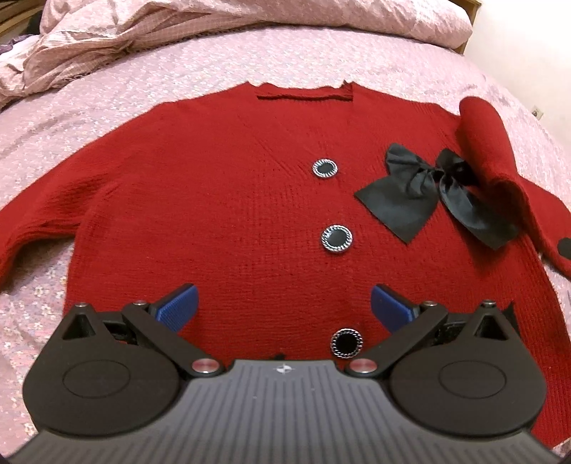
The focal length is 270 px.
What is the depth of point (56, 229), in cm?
16.1
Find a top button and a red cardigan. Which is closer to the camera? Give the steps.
Top button: pixel (325, 168), depth ≈ 22.5 cm
Red cardigan: pixel (221, 200), depth ≈ 20.1 cm
Depths: 20.1 < 22.5
Closer to the camera: red cardigan
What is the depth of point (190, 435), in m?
0.037
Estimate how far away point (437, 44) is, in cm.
59.8
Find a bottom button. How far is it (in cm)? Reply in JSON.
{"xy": [346, 343], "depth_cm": 15.3}
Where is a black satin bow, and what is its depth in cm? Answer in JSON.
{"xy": [428, 192], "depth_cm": 21.6}
